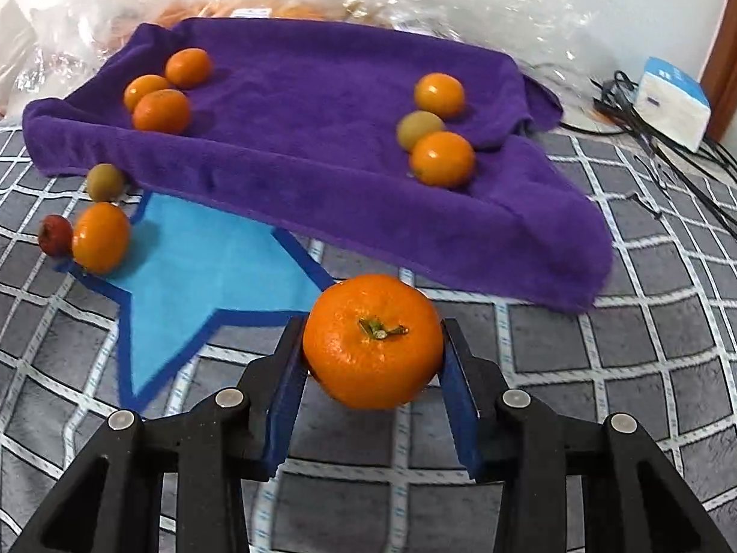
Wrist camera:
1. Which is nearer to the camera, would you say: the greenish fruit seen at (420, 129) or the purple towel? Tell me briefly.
The greenish fruit.
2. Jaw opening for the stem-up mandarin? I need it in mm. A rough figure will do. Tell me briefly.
Close to 39 mm.
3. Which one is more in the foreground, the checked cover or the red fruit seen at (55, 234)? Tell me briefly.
The checked cover is nearer the lens.
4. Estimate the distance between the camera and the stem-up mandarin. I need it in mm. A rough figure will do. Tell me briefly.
94 mm, roughly.
